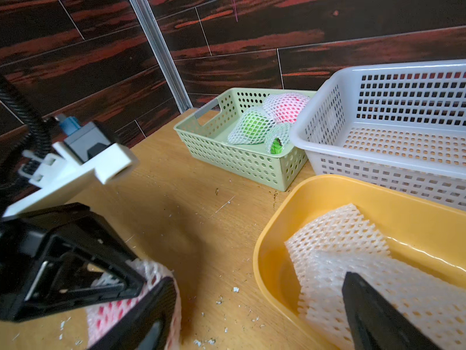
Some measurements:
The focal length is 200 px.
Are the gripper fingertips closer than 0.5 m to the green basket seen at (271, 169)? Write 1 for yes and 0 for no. 1
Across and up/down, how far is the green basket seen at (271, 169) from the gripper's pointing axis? right 0.022 m and down 0.050 m
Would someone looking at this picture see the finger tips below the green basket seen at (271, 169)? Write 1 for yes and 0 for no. 1
